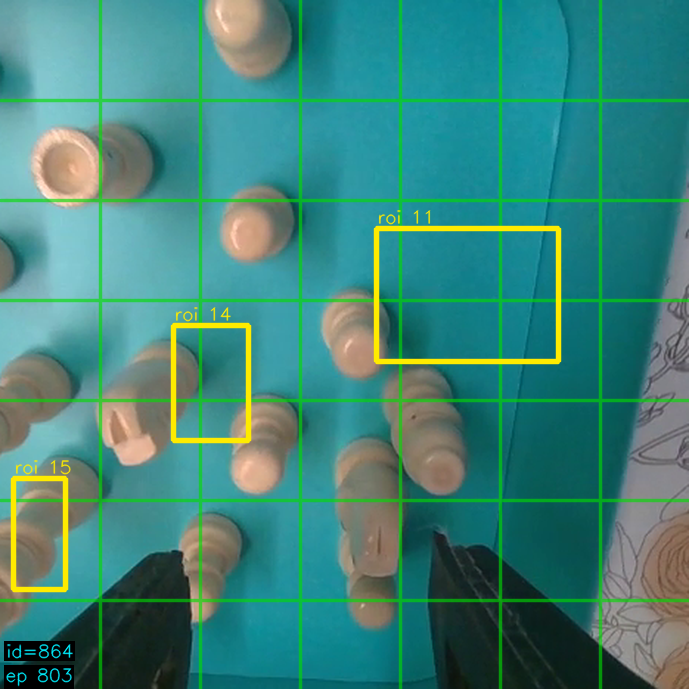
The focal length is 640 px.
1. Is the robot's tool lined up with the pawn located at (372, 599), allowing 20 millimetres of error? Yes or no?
no
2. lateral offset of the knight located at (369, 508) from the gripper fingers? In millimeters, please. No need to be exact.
right: 9 millimetres
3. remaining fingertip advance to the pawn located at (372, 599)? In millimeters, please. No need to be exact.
33 millimetres
